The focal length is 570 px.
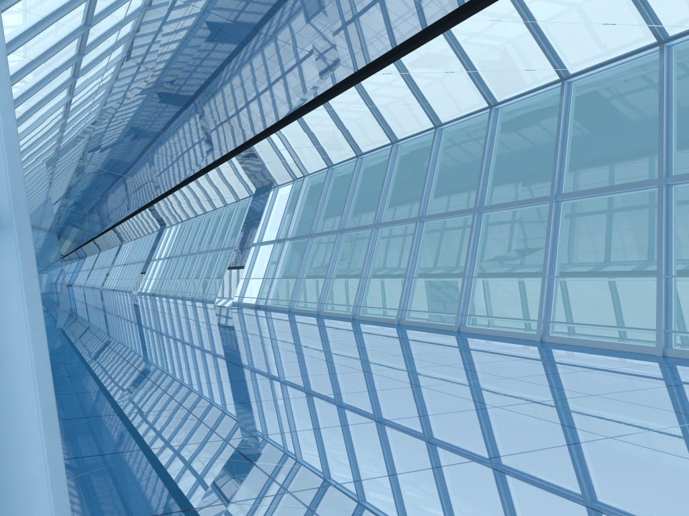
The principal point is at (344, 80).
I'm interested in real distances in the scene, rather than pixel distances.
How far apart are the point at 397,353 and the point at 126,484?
206 inches

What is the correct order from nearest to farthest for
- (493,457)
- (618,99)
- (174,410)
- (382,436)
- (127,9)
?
(493,457) → (382,436) → (174,410) → (127,9) → (618,99)

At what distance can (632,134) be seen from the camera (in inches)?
2064

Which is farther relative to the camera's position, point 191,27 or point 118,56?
point 118,56

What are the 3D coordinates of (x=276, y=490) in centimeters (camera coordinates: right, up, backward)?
(-29, -178, -246)

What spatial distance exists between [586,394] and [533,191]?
45828mm

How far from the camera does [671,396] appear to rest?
4.53 meters

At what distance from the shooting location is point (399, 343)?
8.31 metres

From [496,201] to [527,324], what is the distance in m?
9.32

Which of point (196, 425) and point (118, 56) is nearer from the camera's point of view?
point (196, 425)

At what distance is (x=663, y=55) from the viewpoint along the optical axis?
8973 millimetres

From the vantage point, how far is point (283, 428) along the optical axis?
3509mm

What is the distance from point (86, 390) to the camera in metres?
4.70

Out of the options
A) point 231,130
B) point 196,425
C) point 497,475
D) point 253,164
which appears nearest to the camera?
point 497,475

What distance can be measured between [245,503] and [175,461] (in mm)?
726

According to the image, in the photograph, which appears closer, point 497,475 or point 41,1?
point 497,475

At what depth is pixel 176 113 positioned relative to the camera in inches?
426

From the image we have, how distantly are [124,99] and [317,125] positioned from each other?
11.9 feet

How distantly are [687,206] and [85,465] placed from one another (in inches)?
2300

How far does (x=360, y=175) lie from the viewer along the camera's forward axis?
42.2 meters

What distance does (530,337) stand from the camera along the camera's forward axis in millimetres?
8919

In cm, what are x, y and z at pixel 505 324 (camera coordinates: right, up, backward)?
(1196, -1810, -4229)

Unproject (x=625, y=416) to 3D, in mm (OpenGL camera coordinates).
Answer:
(1906, -2279, -3865)
